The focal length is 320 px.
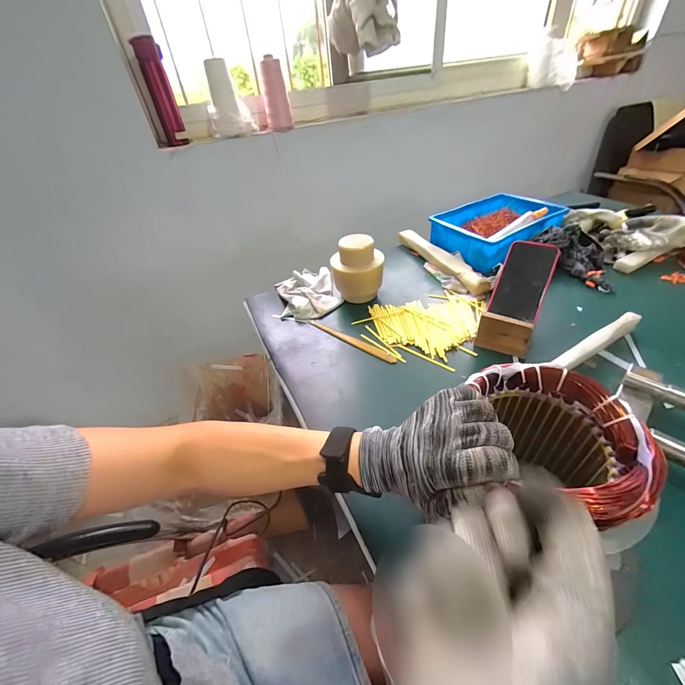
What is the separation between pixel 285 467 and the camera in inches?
11.91

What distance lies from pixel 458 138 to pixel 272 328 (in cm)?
127.8

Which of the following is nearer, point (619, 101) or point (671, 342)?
point (671, 342)

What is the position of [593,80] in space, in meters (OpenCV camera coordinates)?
(0.991, -1.033, 1.246)

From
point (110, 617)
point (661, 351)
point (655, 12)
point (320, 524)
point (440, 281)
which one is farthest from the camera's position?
point (655, 12)

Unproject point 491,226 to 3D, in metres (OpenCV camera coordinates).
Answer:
(0.372, -0.290, 0.789)

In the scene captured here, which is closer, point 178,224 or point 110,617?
point 110,617

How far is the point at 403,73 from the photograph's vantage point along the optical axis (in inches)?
41.29

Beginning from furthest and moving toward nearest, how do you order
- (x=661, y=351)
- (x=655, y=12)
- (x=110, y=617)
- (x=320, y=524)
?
(x=655, y=12)
(x=320, y=524)
(x=661, y=351)
(x=110, y=617)

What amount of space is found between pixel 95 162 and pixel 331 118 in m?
1.053

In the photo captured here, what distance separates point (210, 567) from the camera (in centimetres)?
52.5

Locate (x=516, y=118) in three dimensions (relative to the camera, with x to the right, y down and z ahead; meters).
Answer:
(0.733, -0.940, 1.325)

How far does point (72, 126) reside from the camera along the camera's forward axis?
3.894 ft

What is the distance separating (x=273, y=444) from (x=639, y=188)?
1.818 meters

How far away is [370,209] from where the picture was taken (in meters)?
1.632

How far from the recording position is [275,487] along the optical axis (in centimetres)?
30.7

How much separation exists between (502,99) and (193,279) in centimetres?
164.3

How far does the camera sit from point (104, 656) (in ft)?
0.636

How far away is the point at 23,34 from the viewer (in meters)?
0.907

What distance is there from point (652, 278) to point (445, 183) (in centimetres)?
113.2

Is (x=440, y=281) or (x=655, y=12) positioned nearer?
(x=440, y=281)

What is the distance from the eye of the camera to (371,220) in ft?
5.499

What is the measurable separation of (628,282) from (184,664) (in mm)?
942
